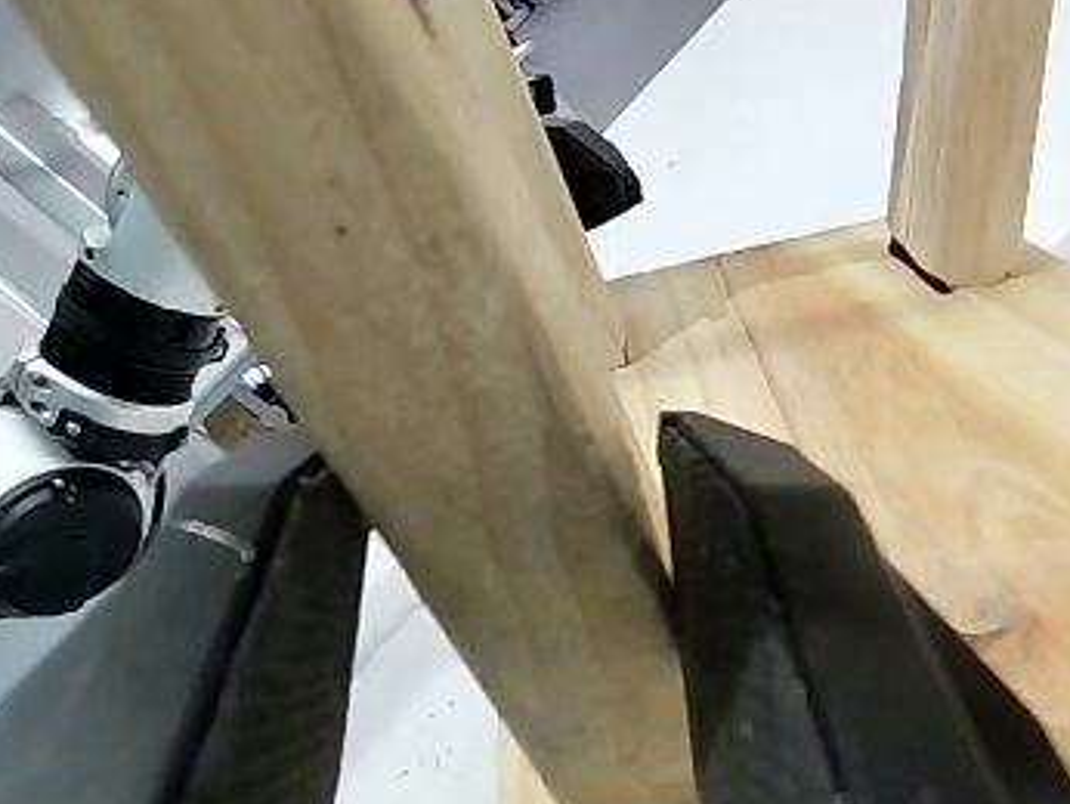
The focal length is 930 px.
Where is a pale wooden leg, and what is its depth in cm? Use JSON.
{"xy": [981, 4], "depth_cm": 20.7}
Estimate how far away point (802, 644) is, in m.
0.062
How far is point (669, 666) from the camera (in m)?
0.096
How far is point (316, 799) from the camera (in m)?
0.077
